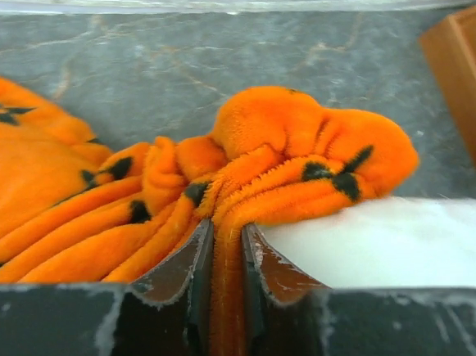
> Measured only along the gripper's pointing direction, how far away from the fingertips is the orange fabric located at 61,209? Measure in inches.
0.8 in
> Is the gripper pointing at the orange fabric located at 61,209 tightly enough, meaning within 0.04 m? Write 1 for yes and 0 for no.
0
